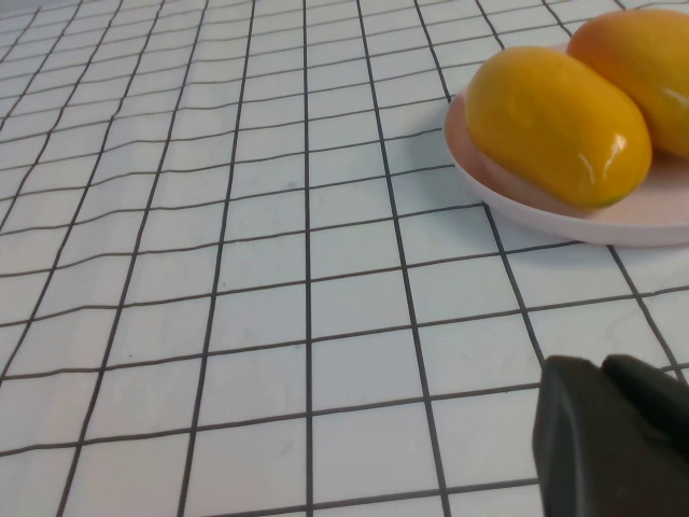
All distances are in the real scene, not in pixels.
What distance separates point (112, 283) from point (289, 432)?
0.459 ft

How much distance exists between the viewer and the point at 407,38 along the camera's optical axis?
1.641 ft

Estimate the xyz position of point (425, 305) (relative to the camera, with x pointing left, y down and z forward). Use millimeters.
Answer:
(-39, 17, 295)

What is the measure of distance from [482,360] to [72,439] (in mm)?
172

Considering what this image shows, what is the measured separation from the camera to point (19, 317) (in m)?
0.333

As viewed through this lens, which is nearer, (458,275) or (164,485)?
(164,485)

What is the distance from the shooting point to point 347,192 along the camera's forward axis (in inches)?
14.51

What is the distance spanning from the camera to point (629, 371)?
0.099 meters

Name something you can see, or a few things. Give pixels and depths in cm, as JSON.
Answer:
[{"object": "pink plate", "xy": [560, 209], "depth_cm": 31.2}]

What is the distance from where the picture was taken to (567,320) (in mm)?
276

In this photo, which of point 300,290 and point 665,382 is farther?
point 300,290

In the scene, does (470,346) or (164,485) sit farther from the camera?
(470,346)

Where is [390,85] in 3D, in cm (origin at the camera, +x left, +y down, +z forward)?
(-3.5, -12.6, 45.1)

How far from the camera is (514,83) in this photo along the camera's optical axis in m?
0.316

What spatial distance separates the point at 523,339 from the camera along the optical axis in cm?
27.2

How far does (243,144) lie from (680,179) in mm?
254

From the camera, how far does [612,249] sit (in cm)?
30.2

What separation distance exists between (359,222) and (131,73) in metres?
0.289
